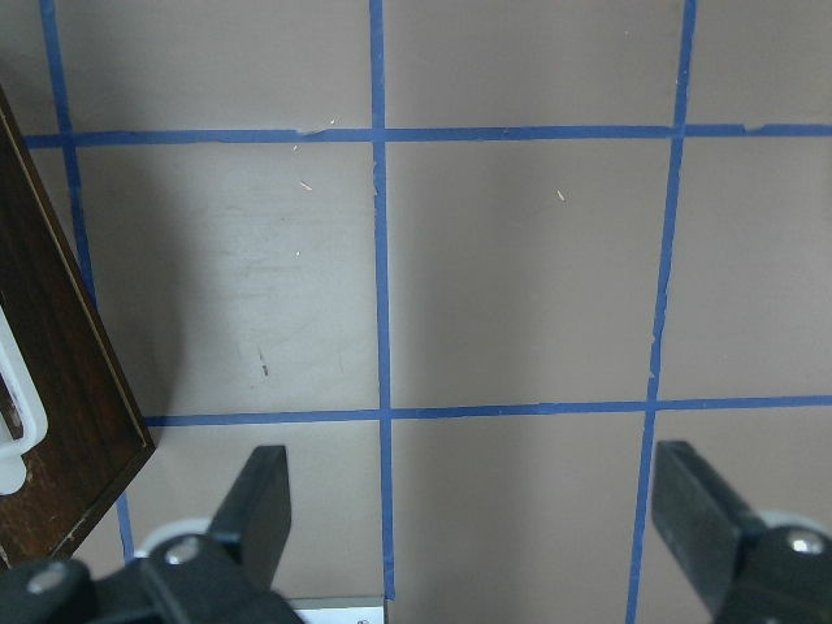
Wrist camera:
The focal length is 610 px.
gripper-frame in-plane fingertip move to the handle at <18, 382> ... left by 241 mm / down by 38 mm
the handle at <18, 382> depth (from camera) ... 336 mm
